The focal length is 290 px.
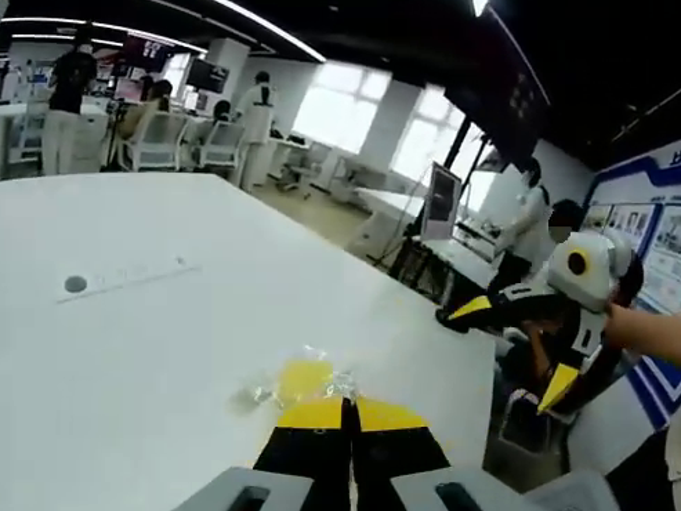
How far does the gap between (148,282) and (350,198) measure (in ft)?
15.416

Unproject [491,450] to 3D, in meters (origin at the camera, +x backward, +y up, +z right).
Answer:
(-0.805, -0.731, 0.558)

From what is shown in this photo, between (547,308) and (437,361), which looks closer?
(547,308)

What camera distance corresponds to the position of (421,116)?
443.2 centimetres

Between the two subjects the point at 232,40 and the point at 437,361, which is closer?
the point at 437,361

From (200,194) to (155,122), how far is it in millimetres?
1748

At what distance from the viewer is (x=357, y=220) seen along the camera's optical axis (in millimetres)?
4520

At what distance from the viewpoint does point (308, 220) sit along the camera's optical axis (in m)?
3.619

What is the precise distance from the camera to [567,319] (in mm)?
234

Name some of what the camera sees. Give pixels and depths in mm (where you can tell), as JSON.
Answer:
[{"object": "wrapped block", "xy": [303, 379], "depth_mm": 314}, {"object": "small grey disc", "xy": [75, 285]}, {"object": "tabletop", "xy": [109, 386]}]

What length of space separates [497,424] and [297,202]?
12.639 feet

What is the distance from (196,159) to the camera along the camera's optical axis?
2.805 m

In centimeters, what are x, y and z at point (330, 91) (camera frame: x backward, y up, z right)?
(-501.2, 315.2, -20.6)

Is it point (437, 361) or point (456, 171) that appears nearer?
point (437, 361)

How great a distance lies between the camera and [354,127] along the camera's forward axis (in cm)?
493.4

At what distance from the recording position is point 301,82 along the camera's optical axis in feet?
16.982

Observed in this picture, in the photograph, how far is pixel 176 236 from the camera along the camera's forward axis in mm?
553

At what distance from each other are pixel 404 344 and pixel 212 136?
9.696ft
